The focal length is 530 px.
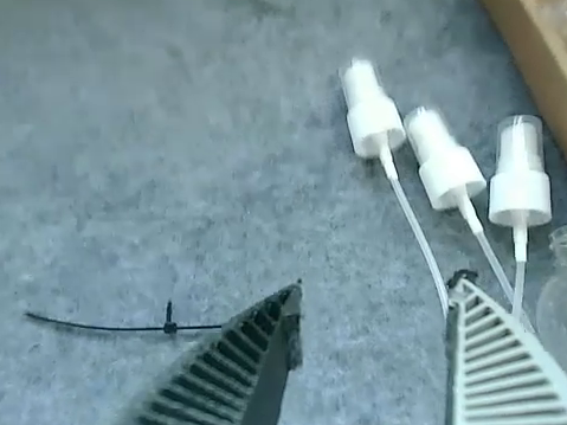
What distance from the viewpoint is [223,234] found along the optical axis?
24.6 cm

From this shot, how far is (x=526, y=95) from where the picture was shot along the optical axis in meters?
0.228

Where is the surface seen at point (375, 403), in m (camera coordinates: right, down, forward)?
(0.036, 0.075, 0.208)

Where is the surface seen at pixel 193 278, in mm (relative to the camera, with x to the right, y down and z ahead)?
(-40, 30, 243)

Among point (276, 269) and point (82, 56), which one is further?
point (82, 56)

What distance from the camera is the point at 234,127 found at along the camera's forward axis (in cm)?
26.1

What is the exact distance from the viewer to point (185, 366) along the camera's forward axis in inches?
4.07

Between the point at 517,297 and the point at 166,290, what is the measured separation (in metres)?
0.150

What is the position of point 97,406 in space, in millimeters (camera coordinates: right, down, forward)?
(-80, 84, 238)

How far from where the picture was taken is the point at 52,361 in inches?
9.82

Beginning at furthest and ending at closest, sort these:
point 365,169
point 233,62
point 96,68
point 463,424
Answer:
point 96,68, point 233,62, point 365,169, point 463,424

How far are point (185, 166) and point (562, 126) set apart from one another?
167mm

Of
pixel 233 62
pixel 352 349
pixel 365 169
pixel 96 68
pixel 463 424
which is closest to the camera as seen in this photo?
pixel 463 424

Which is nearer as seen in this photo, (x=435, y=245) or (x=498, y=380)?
(x=498, y=380)

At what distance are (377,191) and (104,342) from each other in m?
0.139

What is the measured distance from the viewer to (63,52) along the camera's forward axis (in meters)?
0.305

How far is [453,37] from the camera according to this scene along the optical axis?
0.246 metres

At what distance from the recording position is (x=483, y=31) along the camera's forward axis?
243 millimetres

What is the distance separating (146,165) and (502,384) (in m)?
0.213

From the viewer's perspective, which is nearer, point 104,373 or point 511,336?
point 511,336

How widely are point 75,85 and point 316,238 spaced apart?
16.1 centimetres

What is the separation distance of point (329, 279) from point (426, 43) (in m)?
0.120

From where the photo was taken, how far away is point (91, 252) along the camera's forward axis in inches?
10.28
